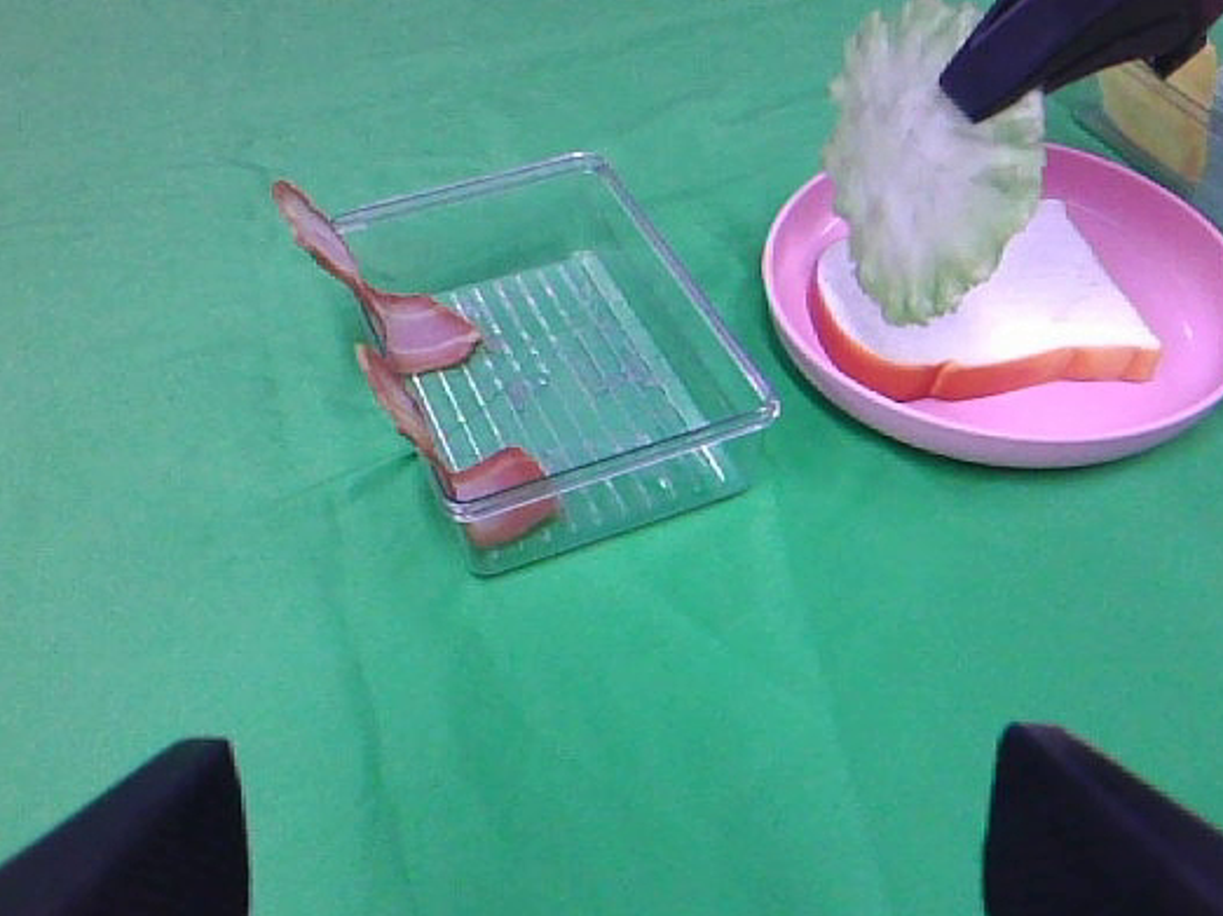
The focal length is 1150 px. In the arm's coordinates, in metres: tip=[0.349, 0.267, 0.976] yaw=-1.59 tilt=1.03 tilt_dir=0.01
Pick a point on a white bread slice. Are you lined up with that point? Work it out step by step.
White bread slice: at (1050, 319)
Spot straight below the gripper: below the picture
Gap right in the picture ≈ 0.185 m
Gap up in the picture ≈ 0.322 m
Picture right, in the arm's axes = (cos(yaw), sin(yaw)) = (cos(-1.59), sin(-1.59)) = (-0.019, -1.000)
Picture up, in the arm's axes = (-sin(yaw), cos(yaw)) = (1.000, -0.019)
Move = gap right × picture right + gap up × picture up = 0.185 × (-0.019, -1.000) + 0.322 × (1.000, -0.019) = (0.318, -0.191) m
New position = tip + move = (0.349, 0.267) + (0.318, -0.191) = (0.667, 0.076) m
Distance to move = √(0.318² + (-0.191)²) = 0.371 m
Lined up (within 0.02 m)? 0.371 ≥ 0.02, so no
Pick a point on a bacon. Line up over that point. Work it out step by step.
Bacon: at (420, 331)
Spot straight below the gripper: below the picture
Gap right in the picture ≈ -0.091 m
Gap up in the picture ≈ 0.343 m
Picture right, in the arm's axes = (cos(yaw), sin(yaw)) = (cos(-1.59), sin(-1.59)) = (-0.019, -1.000)
Picture up, in the arm's axes = (-sin(yaw), cos(yaw)) = (1.000, -0.019)
Move = gap right × picture right + gap up × picture up = -0.091 × (-0.019, -1.000) + 0.343 × (1.000, -0.019) = (0.345, 0.084) m
New position = tip + move = (0.349, 0.267) + (0.345, 0.084) = (0.694, 0.351) m
Distance to move = √(0.345² + 0.084²) = 0.355 m
Lined up before moving (within 0.02 m)? 0.355 ≥ 0.02, so no
